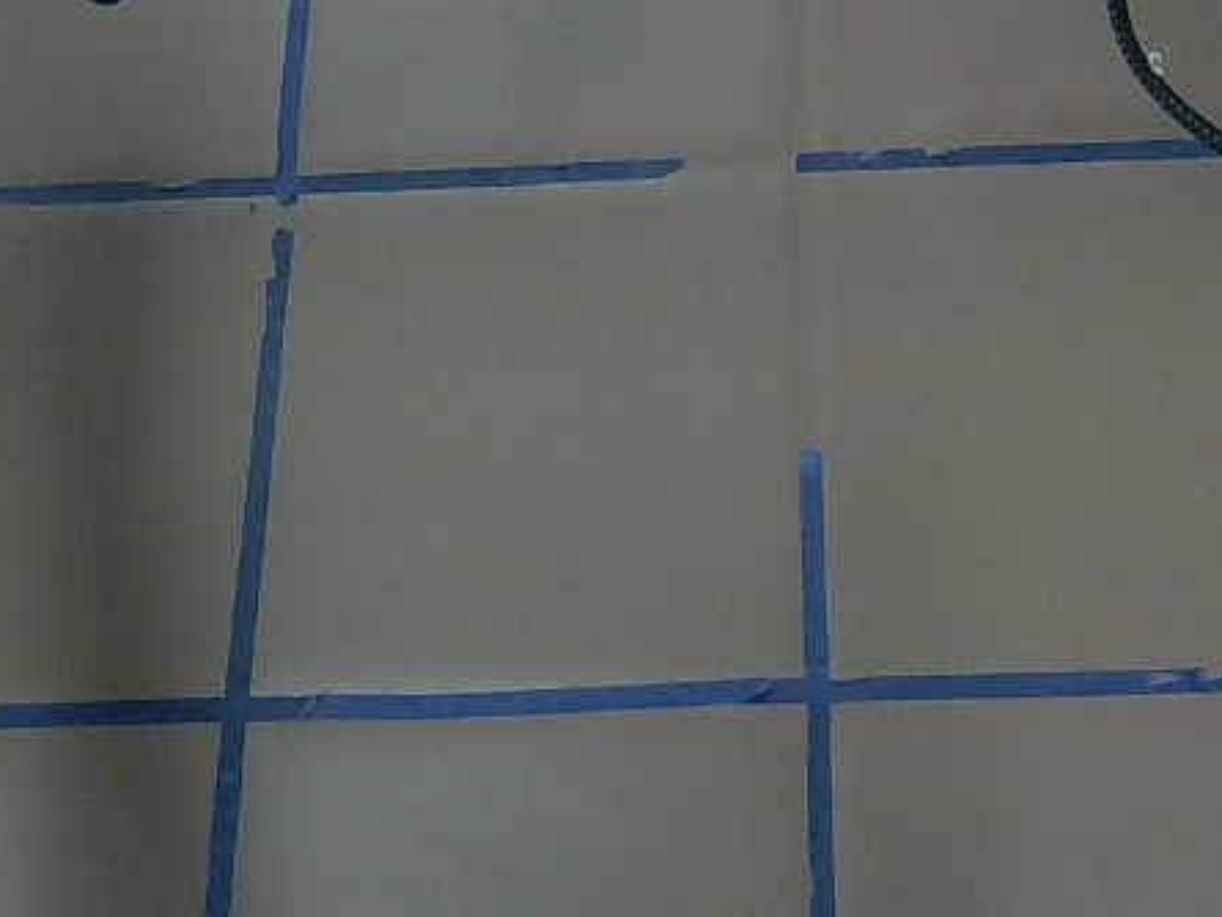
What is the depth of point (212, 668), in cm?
80.2
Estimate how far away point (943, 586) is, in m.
0.798
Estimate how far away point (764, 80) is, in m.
0.904
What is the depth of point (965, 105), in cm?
89.4
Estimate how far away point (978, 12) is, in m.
0.909
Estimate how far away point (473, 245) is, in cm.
87.3
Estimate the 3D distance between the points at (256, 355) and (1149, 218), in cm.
40.6
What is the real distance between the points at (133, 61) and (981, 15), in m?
0.409
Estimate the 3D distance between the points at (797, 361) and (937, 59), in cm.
16.4
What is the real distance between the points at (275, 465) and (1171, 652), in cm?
39.0
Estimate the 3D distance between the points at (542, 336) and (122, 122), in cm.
23.4
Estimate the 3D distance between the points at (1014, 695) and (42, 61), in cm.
54.7
